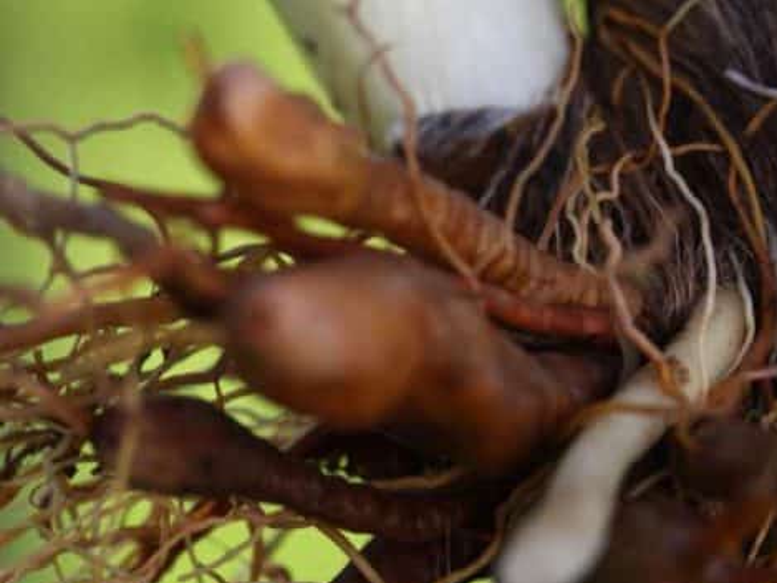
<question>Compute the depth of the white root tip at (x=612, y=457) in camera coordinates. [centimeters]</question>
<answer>It's about 20.8 cm away.</answer>
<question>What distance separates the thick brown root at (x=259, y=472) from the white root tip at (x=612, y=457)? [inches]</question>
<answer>Roughly 1.3 in.</answer>
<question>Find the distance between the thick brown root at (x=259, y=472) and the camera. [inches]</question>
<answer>The depth is 8.6 in.</answer>
